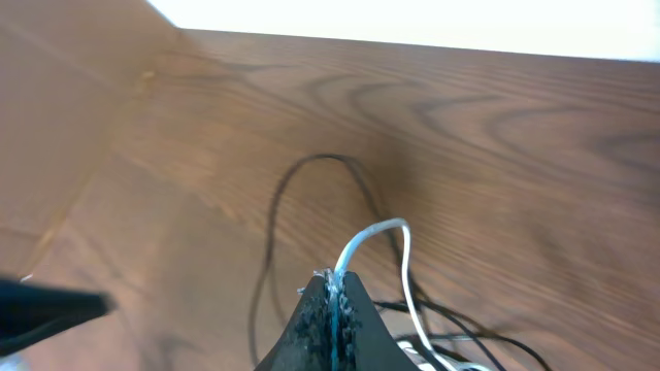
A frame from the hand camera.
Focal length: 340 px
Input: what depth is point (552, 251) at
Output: 329 millimeters
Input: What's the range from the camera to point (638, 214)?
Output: 309 millimeters
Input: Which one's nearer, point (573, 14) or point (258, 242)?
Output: point (573, 14)
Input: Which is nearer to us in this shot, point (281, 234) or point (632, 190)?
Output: point (632, 190)
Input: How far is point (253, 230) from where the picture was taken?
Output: 511 millimeters
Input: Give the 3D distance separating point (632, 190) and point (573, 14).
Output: 185 millimeters
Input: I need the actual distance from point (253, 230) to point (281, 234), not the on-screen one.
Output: 53 millimeters
